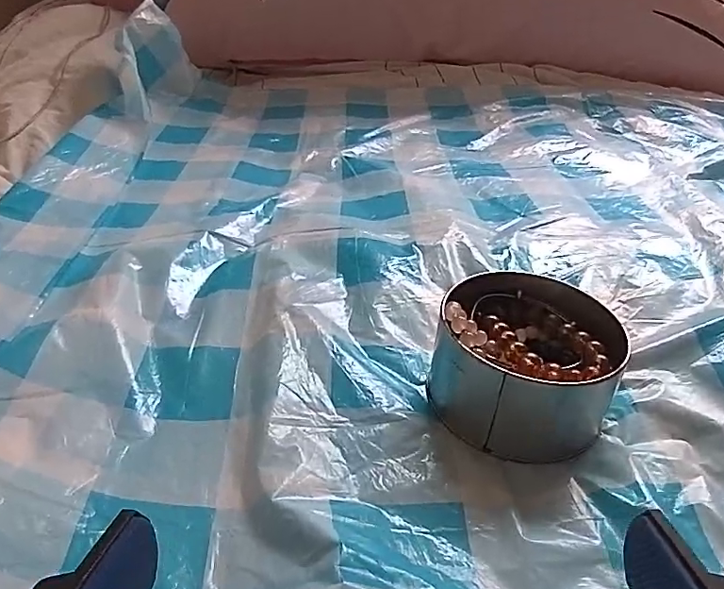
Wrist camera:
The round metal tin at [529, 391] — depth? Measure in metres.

0.243 m

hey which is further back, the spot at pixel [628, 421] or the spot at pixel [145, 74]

the spot at pixel [145, 74]

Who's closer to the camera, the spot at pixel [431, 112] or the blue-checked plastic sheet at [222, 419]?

the blue-checked plastic sheet at [222, 419]

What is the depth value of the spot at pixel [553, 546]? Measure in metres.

0.211 m

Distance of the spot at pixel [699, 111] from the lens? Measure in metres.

0.761 m

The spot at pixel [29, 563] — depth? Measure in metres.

0.175 m

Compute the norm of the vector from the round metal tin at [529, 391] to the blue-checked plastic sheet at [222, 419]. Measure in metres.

0.146 m

